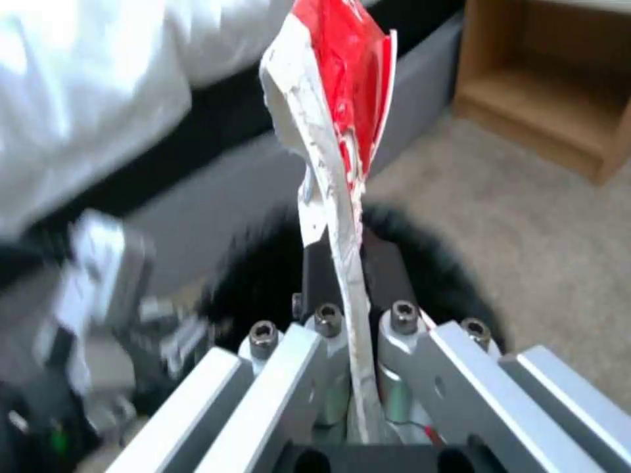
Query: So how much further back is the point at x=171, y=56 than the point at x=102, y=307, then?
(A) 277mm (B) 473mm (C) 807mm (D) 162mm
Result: (A) 277mm
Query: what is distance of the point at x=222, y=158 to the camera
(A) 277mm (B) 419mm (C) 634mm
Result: (C) 634mm
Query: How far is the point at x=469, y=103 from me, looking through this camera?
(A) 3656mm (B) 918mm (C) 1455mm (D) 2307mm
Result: (B) 918mm
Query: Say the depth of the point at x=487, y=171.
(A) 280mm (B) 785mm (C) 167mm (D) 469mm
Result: (B) 785mm
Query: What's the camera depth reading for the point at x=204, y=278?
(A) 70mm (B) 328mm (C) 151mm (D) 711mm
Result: (D) 711mm
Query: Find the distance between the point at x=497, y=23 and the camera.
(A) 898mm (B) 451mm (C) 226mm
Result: (A) 898mm
